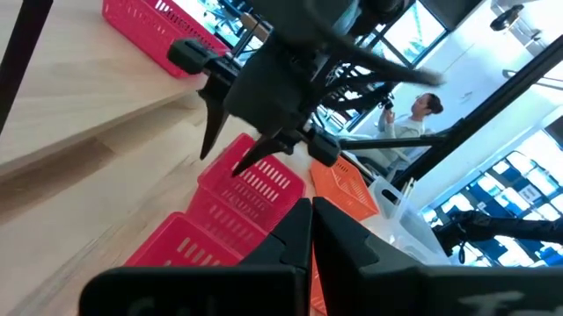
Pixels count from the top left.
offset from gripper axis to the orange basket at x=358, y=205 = 4.1 inches to the right / 6.3 inches down.
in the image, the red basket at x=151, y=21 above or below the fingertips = Above.
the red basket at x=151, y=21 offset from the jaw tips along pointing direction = 12.1 inches.
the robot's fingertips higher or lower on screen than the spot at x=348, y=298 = Higher.
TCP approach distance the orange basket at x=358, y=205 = 11.6 inches.
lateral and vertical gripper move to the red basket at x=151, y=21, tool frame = 7.2 inches to the left / 4.0 inches up.
